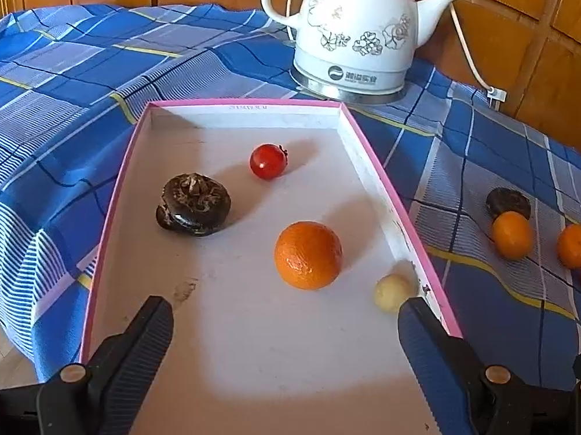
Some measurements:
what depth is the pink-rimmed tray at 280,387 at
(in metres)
The pink-rimmed tray at 280,387 sits about 0.164 metres away.
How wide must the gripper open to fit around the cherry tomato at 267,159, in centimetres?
Roughly 2.9 centimetres.
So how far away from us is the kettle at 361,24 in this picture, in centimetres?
34.2 centimetres or so.
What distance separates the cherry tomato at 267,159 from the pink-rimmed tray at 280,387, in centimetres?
approx 16.4 centimetres
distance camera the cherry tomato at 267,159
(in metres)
Roughly 0.269 metres.
